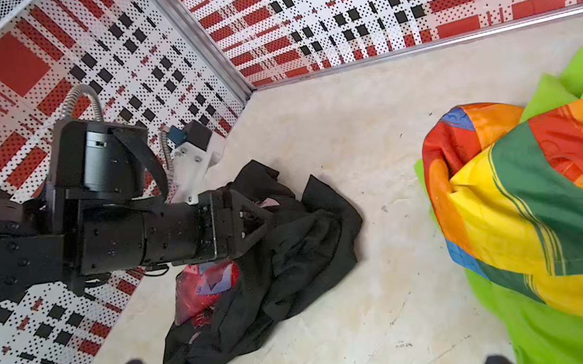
**i need the depth for point x=90, y=90
(in centimetres)**
Maybe 59.1 centimeters.

**Could you check if point x=35, y=30 is closer to the camera than 100 centimeters? (Y/N)**
Y

**For this image, determine the depth of point x=263, y=292. (in centimetres)**
Roughly 41.9 centimeters from the viewpoint.

**depth of point x=187, y=103 relative to point x=342, y=278, how much more
(in centimetres)**
42.1 centimeters behind.

**By what amount is point x=464, y=87 deeper than point x=116, y=156? (in centimetres)**
by 15.7 centimeters

**What is the distance between point x=116, y=156 and point x=263, y=292, measured point to point? (in centimetres)**
Roughly 20.8 centimeters in a straight line.

**Distance, point x=35, y=30 to point x=464, y=87? (in centimetres)**
It's about 68.9 centimeters.

